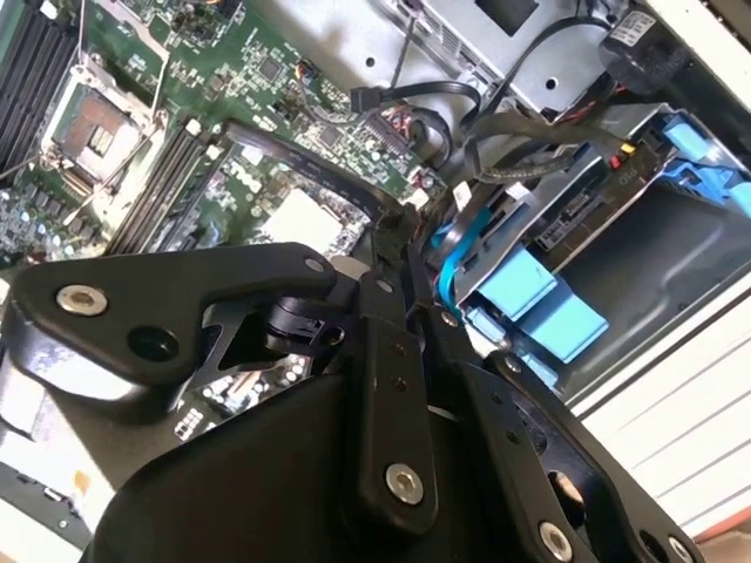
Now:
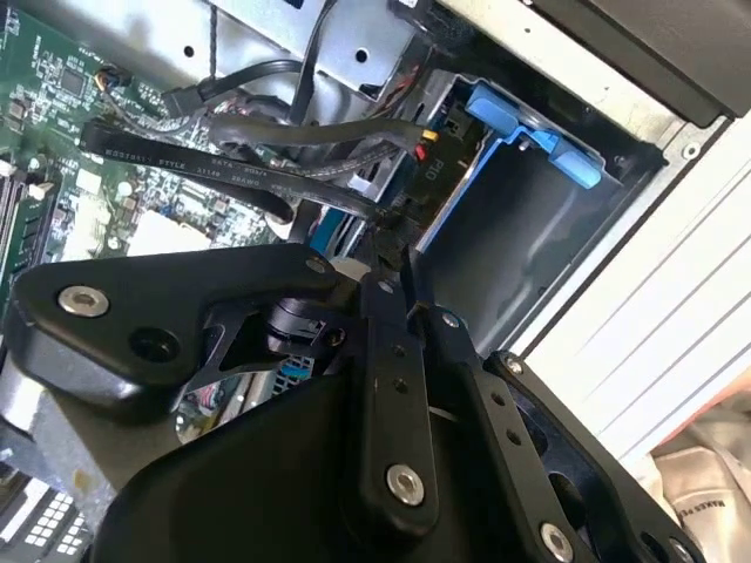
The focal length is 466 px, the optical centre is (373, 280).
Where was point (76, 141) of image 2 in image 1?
[255, 117]
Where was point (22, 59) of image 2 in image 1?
[236, 43]
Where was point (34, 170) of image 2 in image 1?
[215, 134]
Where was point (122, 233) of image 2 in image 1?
[265, 204]
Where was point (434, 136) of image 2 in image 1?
[632, 150]
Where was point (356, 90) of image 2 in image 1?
[537, 112]
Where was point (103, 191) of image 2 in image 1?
[263, 164]
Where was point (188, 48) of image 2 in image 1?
[370, 59]
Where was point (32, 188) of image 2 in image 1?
[211, 148]
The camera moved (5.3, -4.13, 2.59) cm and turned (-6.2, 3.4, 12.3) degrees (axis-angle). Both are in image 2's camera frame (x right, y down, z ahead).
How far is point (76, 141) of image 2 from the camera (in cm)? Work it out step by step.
In image 1: (255, 117)
Lens distortion: small
Corrected for the turn = (255, 117) rotated by (6.2, -3.4, -12.3) degrees = (180, 89)
Shift in x = 180 - 76 = 104 px
Pixels from centre = 180 - 373 = -193 px
Depth = (focal length * move right - pixels from centre * move ahead) / shift = (466 * 5.3 - (-193) * 2.59) / 104 = (2469.8 - (-499.87)) / 104 = 2969.67 / 104 = 28.6 cm
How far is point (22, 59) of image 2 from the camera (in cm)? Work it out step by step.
In image 1: (236, 43)
Lens distortion: small
Corrected for the turn = (236, 43) rotated by (6.2, -3.4, -12.3) degrees = (138, 11)
Shift in x = 138 - 22 = 116 px
Pixels from centre = 138 - 373 = -235 px
Depth = (focal length * move right - pixels from centre * move ahead) / shift = (466 * 5.3 - (-235) * 2.59) / 116 = (2469.8 - (-608.65)) / 116 = 3078.45 / 116 = 26.5 cm
